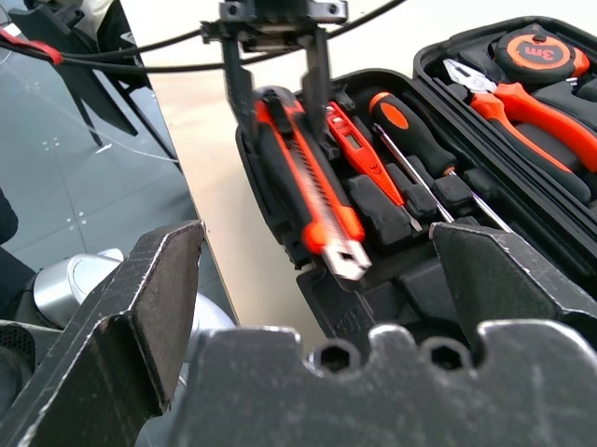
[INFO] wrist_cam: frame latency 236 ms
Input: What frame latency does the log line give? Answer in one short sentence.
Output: The log line gives a frame latency of 236 ms.
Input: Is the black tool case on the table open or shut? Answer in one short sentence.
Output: The black tool case is open.
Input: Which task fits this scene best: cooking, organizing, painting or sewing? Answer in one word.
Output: Organizing
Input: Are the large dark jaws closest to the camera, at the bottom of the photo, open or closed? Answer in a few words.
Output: They are open.
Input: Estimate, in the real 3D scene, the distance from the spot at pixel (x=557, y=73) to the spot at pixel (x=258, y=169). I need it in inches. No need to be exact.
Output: 9
